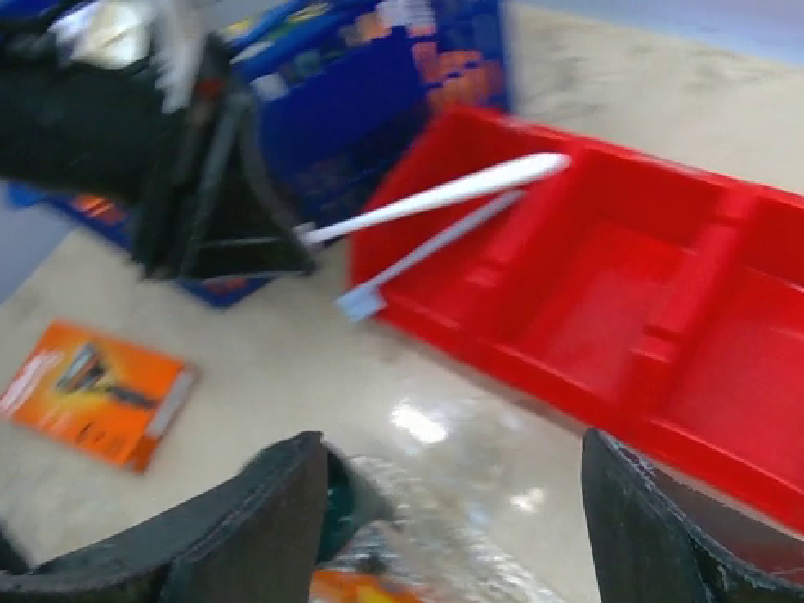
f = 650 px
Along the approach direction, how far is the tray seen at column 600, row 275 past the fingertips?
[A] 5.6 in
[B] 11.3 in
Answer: B
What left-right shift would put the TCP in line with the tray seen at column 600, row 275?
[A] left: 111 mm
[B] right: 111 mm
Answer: B
